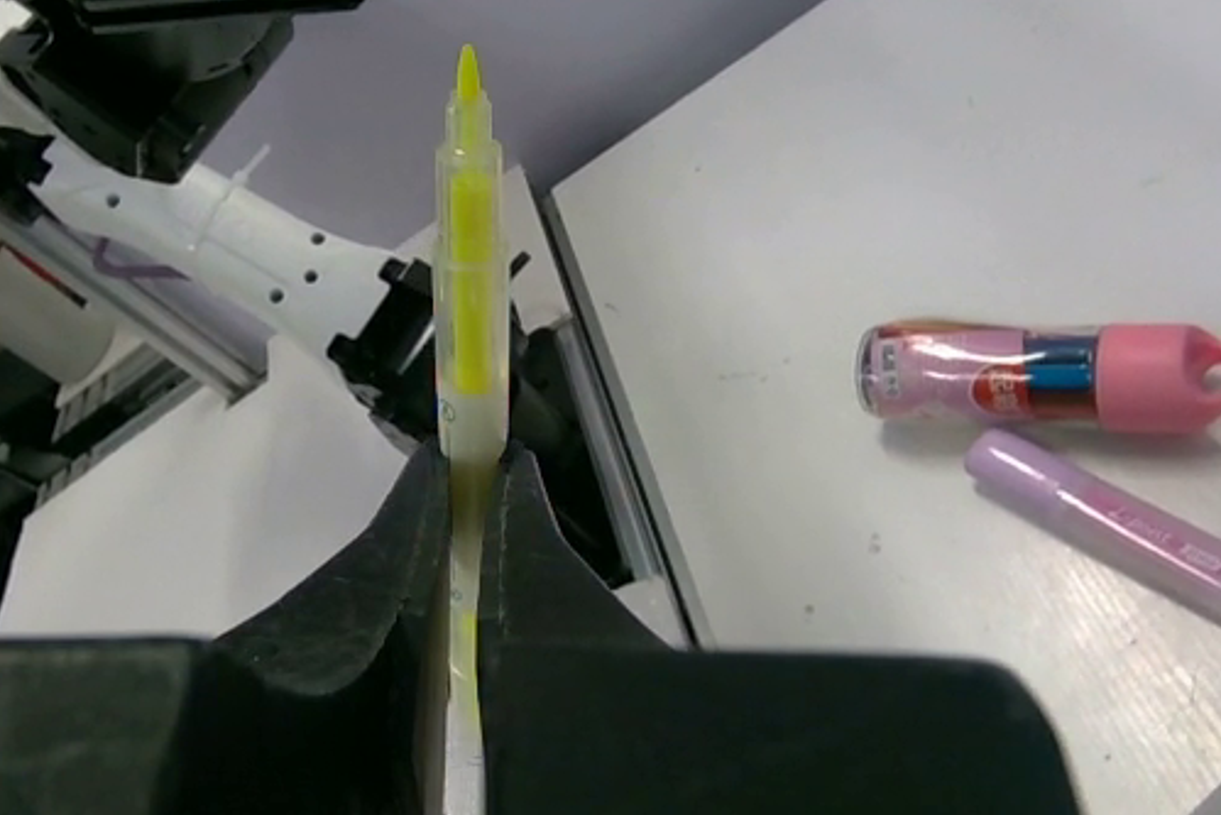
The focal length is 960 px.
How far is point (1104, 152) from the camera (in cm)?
46.0
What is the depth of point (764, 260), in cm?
55.3
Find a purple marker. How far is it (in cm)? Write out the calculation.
Location: (1141, 539)
Opposite edges: (1111, 565), (1143, 502)
Span in pixels = √((1143 - 1111)² + (565 - 502)²) = 71 px
True span ≈ 2.6 cm
Distance = focal length × true span / span in pixels = 960 × 2.6 / 71 = 35.2 cm
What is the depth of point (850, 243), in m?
0.522
